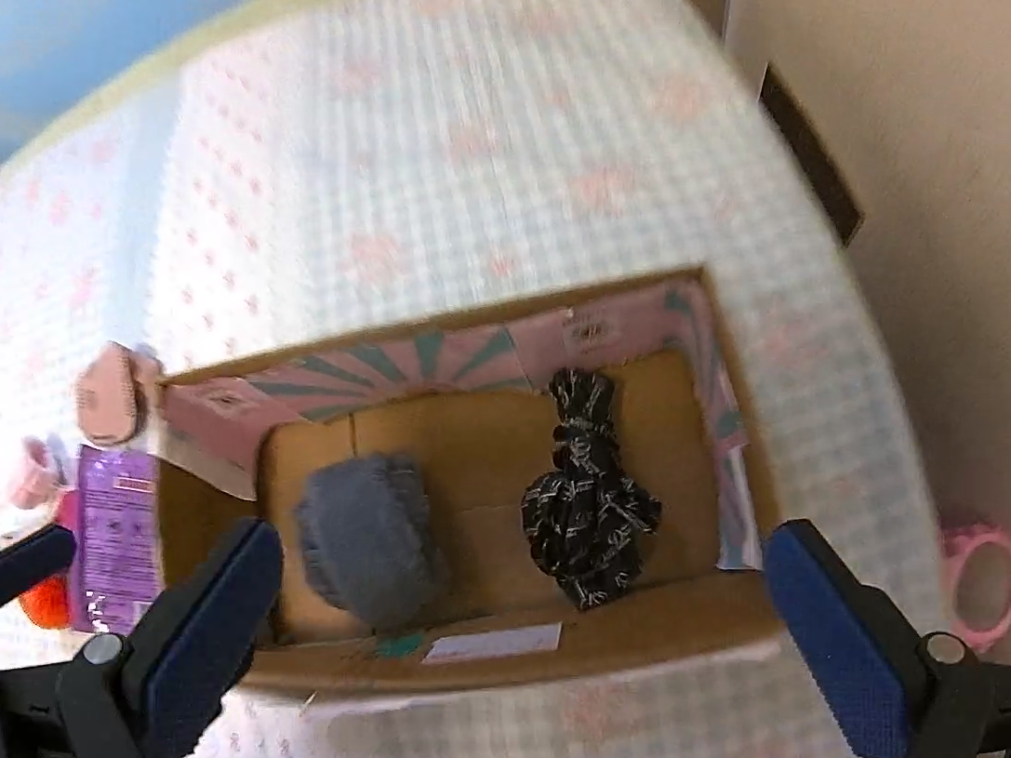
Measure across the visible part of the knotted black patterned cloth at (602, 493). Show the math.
Physical size ~ 6.6 cm
Opposite edges: (538, 479), (661, 507)
Size in pixels = sqrt((661 - 538)**2 + (507 - 479)**2) = 126 px
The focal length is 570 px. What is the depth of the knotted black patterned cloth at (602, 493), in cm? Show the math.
Depth = focal length * physical size / size in pixels = 570 * 6.6 / 126 = 29.9 cm
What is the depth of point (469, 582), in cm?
30.4
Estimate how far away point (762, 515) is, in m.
0.213
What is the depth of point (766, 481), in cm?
21.4
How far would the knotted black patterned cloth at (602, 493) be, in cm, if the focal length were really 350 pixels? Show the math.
Depth = focal length * physical size / size in pixels = 350 * 6.6 / 126 = 18.3 cm
